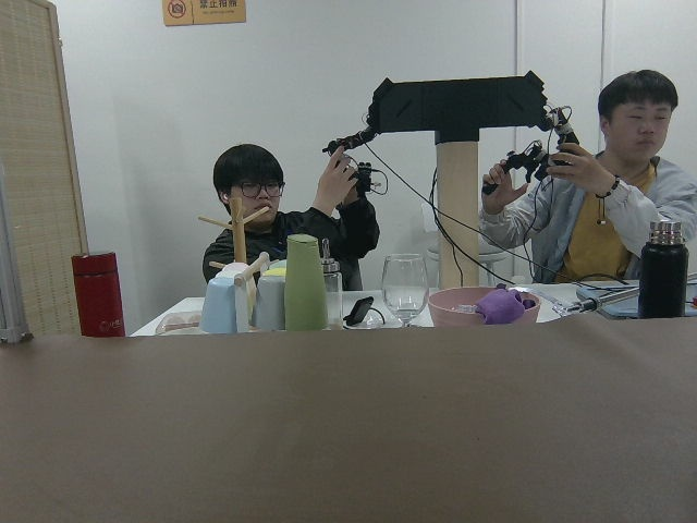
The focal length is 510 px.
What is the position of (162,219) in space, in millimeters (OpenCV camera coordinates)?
(-957, -231, 2603)

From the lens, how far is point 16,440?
1.523ft

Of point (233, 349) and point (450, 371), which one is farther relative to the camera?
point (233, 349)

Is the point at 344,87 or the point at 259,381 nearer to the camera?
the point at 259,381

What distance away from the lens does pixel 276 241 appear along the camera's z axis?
155.0 cm

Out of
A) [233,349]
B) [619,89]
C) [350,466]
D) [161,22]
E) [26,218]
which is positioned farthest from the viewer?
[161,22]

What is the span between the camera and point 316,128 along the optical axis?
99.69 inches

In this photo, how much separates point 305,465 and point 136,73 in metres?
2.548

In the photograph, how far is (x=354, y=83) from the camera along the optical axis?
2.498 meters

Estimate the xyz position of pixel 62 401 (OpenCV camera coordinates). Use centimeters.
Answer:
(-30.7, 14.7, 54.1)

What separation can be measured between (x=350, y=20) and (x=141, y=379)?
2284mm

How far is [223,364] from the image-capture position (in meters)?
0.629

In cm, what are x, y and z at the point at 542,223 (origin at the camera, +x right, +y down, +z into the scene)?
(65.7, -13.7, 171.9)

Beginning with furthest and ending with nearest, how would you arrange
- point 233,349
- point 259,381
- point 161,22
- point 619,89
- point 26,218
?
point 161,22, point 26,218, point 619,89, point 233,349, point 259,381

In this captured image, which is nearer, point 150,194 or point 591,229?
point 591,229

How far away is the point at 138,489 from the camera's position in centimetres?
38.3

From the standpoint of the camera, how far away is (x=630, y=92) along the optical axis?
1433 mm

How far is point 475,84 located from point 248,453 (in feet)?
3.576

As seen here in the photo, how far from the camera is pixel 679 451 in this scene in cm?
39.7

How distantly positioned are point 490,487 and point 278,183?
129.0 cm

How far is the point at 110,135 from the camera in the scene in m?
2.525

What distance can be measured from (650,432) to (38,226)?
1.747 m

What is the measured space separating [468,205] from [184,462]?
103.7cm
